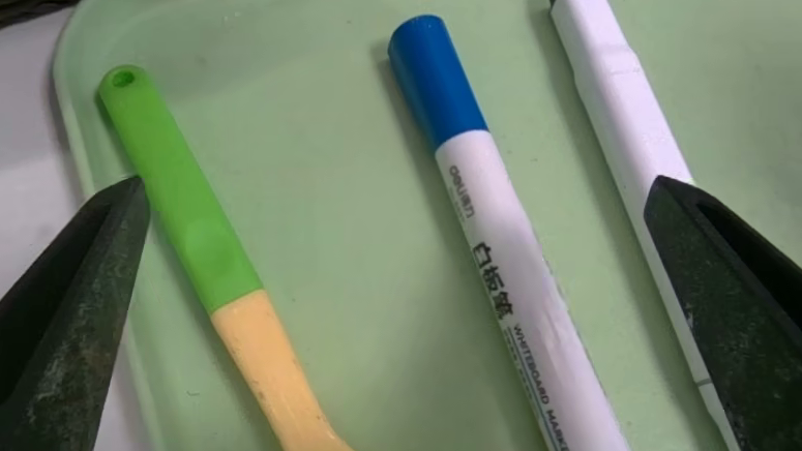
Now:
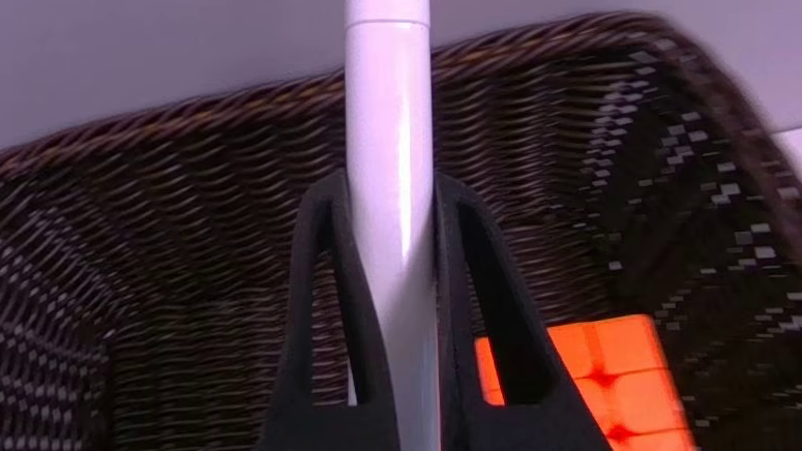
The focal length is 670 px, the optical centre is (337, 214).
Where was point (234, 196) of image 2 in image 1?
out of view
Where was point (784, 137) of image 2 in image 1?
out of view
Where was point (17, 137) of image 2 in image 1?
out of view
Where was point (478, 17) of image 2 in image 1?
out of view
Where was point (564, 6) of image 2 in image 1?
out of view
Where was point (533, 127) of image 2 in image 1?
out of view
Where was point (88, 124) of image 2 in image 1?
out of view
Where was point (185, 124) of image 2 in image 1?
out of view
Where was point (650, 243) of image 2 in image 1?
out of view
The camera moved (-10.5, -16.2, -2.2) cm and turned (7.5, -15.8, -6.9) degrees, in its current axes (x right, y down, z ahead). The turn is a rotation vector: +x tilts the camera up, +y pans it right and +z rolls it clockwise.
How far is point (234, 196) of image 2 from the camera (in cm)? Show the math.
Same point in image 1: out of view, so can't triangulate
Depth by eye ≈ 28.1 cm
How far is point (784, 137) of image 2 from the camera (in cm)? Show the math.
Same point in image 1: out of view, so can't triangulate
Depth by eye ≈ 33.1 cm
